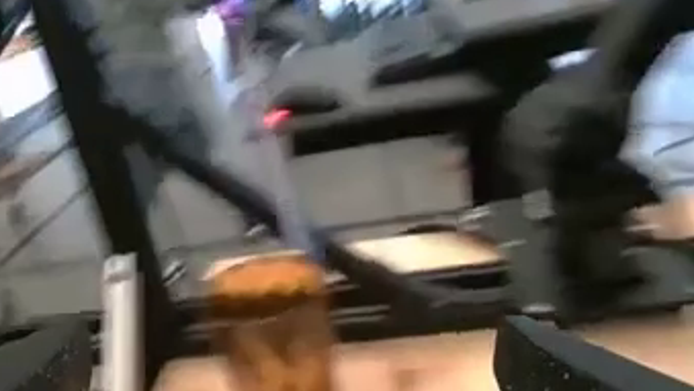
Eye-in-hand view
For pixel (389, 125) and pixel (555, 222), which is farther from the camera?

Pixel (389, 125)

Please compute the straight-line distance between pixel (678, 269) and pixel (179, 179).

Roughly 380 millimeters

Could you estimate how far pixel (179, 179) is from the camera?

Roughly 499 millimeters

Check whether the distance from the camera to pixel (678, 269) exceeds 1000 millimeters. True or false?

False

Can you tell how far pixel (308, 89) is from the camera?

Roughly 1054 millimeters

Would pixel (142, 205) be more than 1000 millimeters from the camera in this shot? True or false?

False

